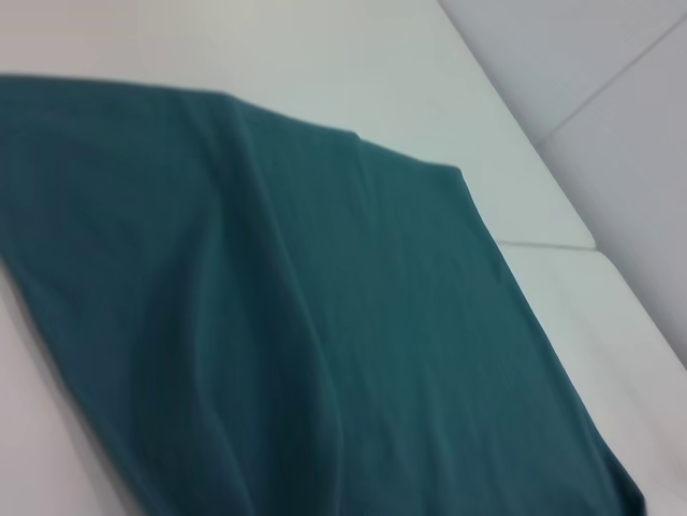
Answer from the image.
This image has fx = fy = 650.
Which lies at the greater depth: the spot at (432, 271) or the spot at (196, 418)? -> Farther: the spot at (432, 271)
What depth would a depth sensor at the camera report for the spot at (61, 413)? -> Somewhere near 300 millimeters.
The spot at (302, 109) — depth? -> The depth is 604 millimeters.
From where this photo was taken, how far away is the spot at (553, 434)? -> Around 538 millimeters.
Which object lies further away from the lens, the spot at (392, 311) or the spot at (618, 328)? -> That's the spot at (618, 328).
Roughly how far is the spot at (196, 418) from the spot at (302, 109) in the actual scene? -> Best guess: 349 millimeters.
How far is it from the spot at (432, 271) over to the spot at (392, 311)? -> They're about 88 millimeters apart.
